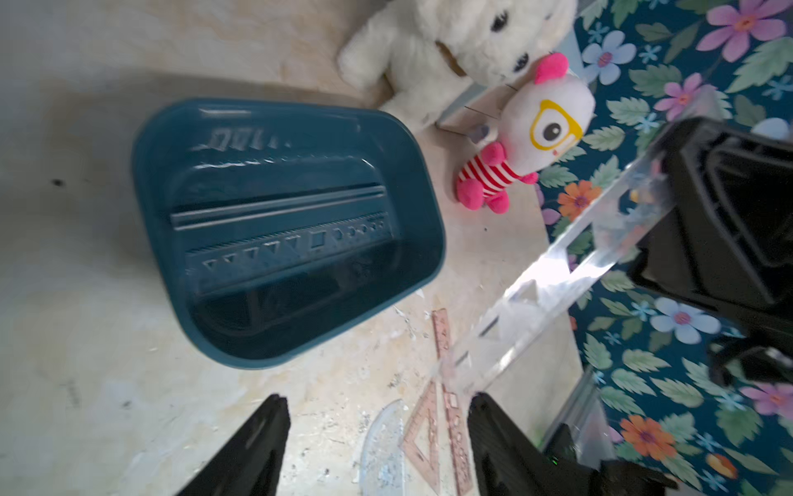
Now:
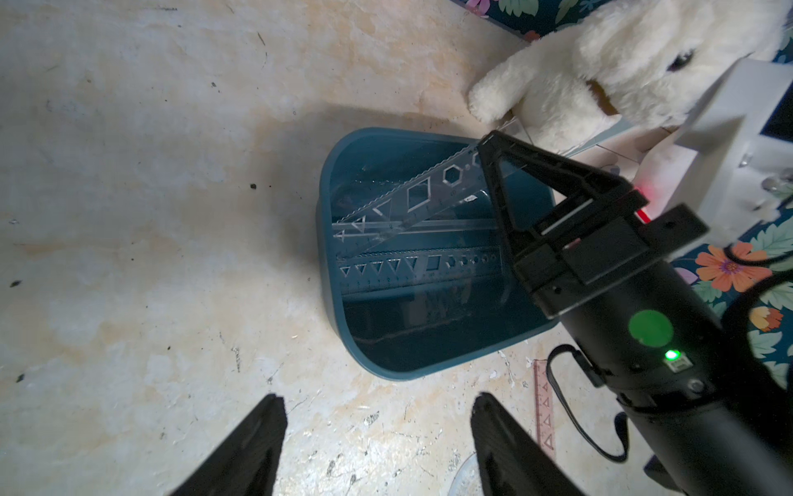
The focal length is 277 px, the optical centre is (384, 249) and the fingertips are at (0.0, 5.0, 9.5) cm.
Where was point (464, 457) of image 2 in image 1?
[374, 416]
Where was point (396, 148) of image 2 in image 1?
[241, 122]
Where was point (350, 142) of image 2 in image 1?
[171, 117]
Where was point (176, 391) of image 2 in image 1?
out of view
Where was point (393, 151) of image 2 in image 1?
[238, 125]
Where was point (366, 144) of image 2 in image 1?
[196, 118]
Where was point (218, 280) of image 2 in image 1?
[24, 307]
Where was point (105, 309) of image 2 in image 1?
out of view
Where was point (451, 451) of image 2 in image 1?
[360, 414]
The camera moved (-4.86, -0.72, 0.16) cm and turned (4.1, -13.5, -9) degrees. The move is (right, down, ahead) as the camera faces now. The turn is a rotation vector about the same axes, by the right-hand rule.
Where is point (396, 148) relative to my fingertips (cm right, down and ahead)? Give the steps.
Same point in image 1: (241, 122)
Lens distortion: small
Corrected for the turn = (241, 122) rotated by (-4.1, 13.5, 9) degrees = (336, 140)
Disparity in x = 336 - 396 = -60 px
Pixels from centre = 336 - 384 = -48 px
Depth = (focal length * move right - pixels from centre * move ahead) / disparity = (277 * (-4.86) - (-48) * 0.16) / (-60) = (-1346.22 - (-7.68)) / (-60) = -1338.54 / (-60) = 22.3 cm
Right of the camera ≈ 1.0 cm
Down from the camera ≈ -7.6 cm
From the fingertips = (right, down, depth) - fingertips = (1.0, -7.6, 22.3) - (0.0, 5.0, 9.5) = (1.0, -12.6, 12.8) cm
Between the fingers? no
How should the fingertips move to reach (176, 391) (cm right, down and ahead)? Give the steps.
Same point in image 1: out of view, so can't triangulate
Estimated depth ≈ 17.9 cm
Right of the camera ≈ -13.4 cm
Down from the camera ≈ 8.6 cm
From the fingertips = (right, down, depth) - fingertips = (-13.4, 8.6, 17.9) - (0.0, 5.0, 9.5) = (-13.4, 3.6, 8.4) cm
Between the fingers? no
